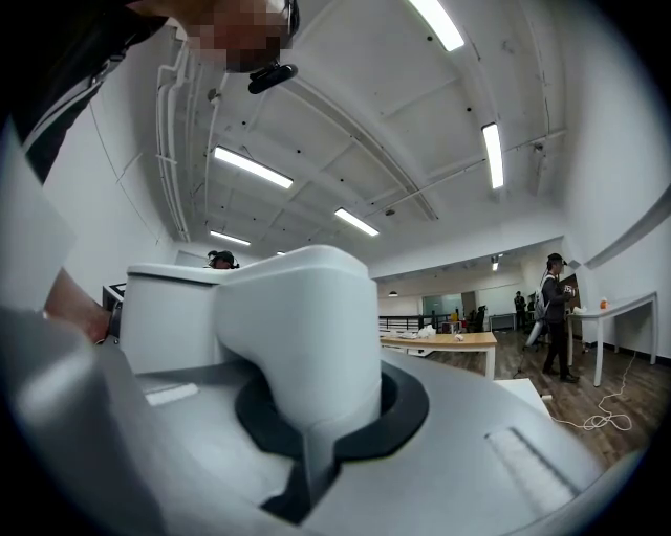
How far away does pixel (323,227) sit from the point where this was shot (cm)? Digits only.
455.0

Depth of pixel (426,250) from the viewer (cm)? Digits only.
338.5

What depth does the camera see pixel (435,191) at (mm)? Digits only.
2553

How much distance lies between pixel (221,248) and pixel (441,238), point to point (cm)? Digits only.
616.2

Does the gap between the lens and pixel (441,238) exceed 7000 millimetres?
no

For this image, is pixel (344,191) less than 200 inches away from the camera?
yes

